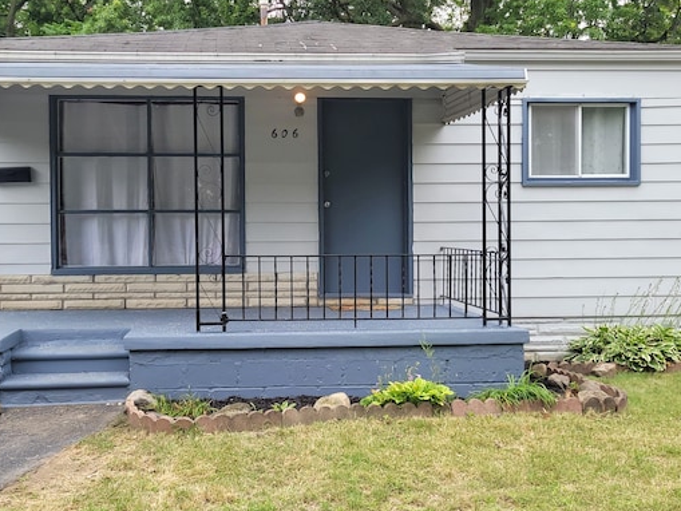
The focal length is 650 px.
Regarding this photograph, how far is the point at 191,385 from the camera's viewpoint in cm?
493

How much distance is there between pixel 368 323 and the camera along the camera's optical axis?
18.1 ft

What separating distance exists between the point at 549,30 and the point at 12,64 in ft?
44.4

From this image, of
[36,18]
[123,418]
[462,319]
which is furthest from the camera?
[36,18]

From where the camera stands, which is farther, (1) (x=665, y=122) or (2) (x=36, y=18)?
(2) (x=36, y=18)

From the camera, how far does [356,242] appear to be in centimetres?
674

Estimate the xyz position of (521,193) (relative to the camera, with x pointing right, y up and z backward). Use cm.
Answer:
(185, 64, -675)

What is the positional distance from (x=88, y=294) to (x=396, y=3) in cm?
1261

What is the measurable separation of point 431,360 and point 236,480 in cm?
214

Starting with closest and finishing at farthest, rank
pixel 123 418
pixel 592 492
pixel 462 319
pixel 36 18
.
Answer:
pixel 592 492
pixel 123 418
pixel 462 319
pixel 36 18

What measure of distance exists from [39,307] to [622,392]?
528 cm

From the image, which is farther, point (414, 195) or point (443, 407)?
point (414, 195)

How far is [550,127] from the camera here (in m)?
6.83

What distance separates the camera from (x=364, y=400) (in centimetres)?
471

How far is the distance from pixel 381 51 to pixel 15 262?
4192mm

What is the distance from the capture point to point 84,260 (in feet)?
20.9

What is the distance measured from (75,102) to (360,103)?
2.86 m

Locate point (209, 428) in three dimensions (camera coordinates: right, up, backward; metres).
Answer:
(-0.88, -1.16, -4.31)

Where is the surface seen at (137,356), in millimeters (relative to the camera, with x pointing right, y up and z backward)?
(-1570, -780, -4916)

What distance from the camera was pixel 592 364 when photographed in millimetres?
6370

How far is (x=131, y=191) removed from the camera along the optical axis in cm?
641

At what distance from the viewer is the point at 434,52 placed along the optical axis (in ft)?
21.2

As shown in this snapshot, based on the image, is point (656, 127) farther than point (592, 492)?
Yes
